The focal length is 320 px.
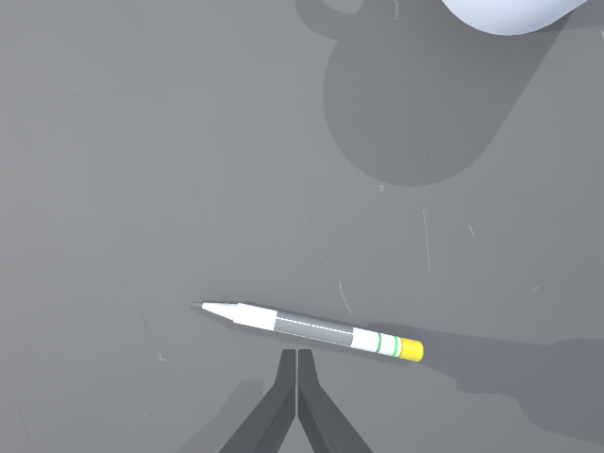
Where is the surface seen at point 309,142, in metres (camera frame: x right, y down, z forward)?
(0.004, -0.046, 0.174)

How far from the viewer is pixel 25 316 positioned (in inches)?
7.34

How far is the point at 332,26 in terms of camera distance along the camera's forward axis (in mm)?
166

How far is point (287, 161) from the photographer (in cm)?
17.5

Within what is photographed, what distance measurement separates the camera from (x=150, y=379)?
0.192 meters

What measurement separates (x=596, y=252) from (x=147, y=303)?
0.857 feet

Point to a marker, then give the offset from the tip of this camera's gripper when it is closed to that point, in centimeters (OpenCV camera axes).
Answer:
[317,329], offset (1.1, -0.3, 3.7)

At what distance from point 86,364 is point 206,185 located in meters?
0.131

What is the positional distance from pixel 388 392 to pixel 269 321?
0.087 meters

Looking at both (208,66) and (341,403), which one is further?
(341,403)

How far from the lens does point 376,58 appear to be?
16.8 centimetres

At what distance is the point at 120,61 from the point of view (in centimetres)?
16.9

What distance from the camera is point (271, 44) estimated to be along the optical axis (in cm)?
16.8

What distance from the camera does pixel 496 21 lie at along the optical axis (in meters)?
0.156

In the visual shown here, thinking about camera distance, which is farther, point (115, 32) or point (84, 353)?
point (84, 353)

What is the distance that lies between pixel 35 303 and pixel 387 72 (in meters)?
0.239

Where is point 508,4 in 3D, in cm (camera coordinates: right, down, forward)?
(9.3, -10.0, 14.3)
